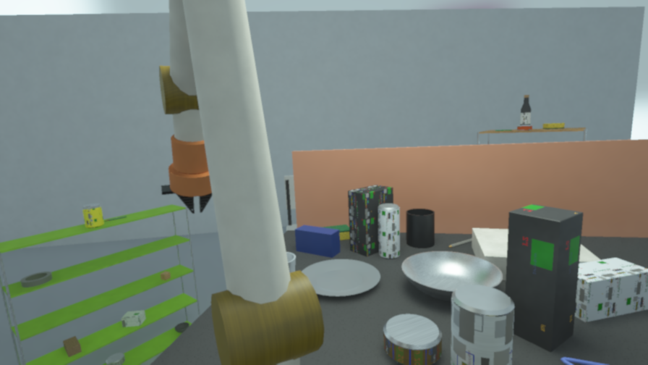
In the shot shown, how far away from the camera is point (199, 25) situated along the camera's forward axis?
262mm

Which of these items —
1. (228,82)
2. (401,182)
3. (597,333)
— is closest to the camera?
(228,82)

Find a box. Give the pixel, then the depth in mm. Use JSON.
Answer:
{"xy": [366, 217], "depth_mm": 847}

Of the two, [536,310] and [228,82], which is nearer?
[228,82]

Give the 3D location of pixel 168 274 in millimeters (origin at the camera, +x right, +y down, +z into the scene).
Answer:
(-890, 522, 1900)

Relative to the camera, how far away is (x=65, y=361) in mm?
1543

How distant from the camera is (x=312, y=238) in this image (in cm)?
89.3

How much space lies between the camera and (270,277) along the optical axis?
0.25 m

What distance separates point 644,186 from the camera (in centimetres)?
99.8

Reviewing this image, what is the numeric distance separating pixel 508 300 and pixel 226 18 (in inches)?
17.73

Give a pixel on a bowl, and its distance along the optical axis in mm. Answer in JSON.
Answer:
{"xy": [449, 272], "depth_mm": 730}

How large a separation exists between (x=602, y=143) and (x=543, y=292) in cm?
78.7

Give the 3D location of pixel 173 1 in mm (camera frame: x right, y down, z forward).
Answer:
(-158, -190, 350)

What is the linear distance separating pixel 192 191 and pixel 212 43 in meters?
0.32

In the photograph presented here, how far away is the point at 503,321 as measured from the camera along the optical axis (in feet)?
1.32

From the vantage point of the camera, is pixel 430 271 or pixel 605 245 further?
pixel 605 245

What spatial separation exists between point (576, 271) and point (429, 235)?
41.1 cm

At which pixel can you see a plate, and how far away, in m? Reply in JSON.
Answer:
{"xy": [341, 277], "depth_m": 0.749}

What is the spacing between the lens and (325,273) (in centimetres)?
77.2

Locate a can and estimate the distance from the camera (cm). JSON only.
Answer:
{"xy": [389, 231], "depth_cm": 82.5}

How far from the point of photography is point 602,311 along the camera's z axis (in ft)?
1.81
